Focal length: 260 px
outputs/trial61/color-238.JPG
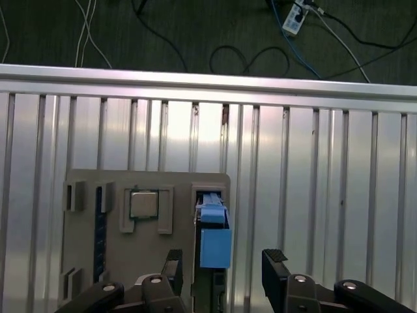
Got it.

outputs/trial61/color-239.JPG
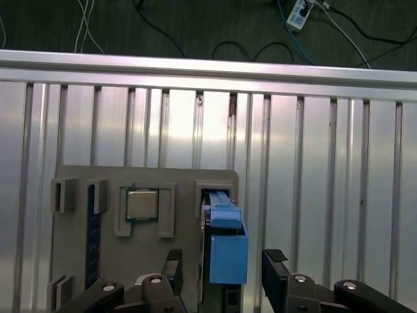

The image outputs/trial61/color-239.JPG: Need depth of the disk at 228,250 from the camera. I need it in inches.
Approx. 5.6in
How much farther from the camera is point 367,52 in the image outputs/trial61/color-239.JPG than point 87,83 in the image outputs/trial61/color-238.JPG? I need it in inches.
33.0in
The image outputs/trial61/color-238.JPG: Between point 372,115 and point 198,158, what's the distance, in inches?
Approx. 9.6in
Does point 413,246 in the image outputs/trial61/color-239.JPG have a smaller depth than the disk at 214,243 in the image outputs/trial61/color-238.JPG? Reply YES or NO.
NO
